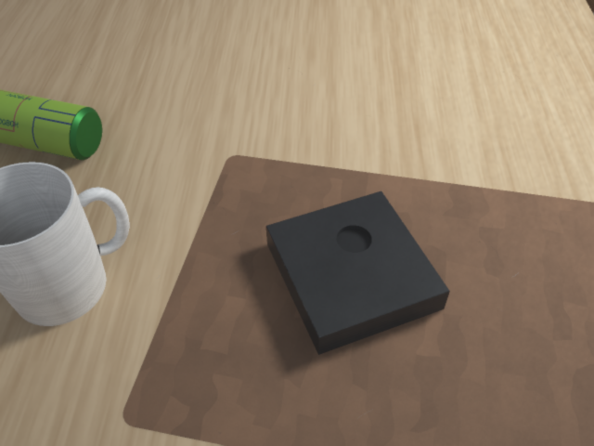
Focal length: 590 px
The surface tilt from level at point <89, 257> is 88 degrees.
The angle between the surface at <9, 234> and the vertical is 2 degrees.
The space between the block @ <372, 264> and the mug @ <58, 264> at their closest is 0.113 m.
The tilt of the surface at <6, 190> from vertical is 0 degrees.
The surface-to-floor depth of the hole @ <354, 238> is 0.005 m.
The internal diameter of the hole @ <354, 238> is 0.030 m.
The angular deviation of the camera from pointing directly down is 41 degrees.
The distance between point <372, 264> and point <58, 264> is 0.238 m.
